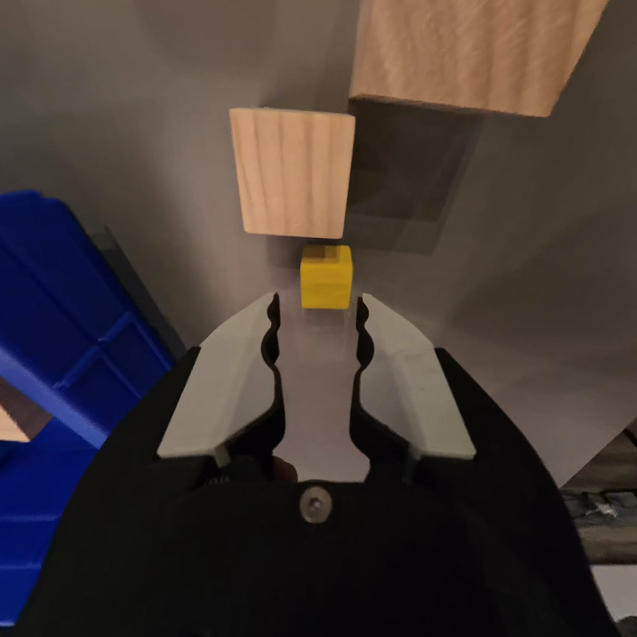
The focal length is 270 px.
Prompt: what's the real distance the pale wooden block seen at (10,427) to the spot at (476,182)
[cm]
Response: 23.9 centimetres

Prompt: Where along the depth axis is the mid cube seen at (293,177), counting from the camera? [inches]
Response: 3.6 inches

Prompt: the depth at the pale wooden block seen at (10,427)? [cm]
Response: 11.8 centimetres

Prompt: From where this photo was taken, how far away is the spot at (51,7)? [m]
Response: 0.093 metres

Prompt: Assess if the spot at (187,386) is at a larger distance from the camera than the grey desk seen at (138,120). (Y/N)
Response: N

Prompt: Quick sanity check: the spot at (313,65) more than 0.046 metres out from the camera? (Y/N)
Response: Y

